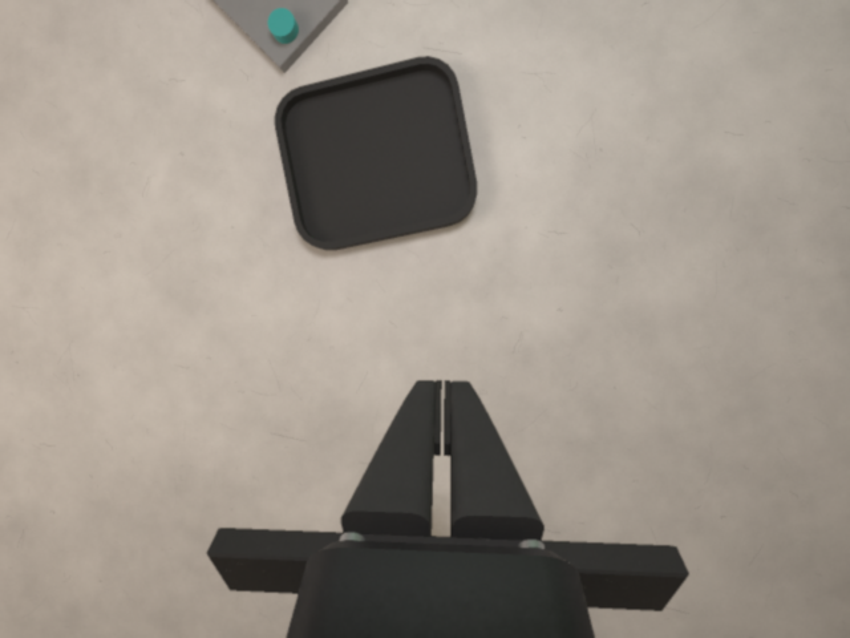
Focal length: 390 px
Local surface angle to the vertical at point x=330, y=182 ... 90 degrees
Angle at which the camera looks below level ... 85 degrees
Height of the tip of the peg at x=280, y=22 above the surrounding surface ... 0.8cm
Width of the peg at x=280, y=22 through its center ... 1.9cm
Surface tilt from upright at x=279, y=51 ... 89 degrees
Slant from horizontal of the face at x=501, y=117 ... 0 degrees
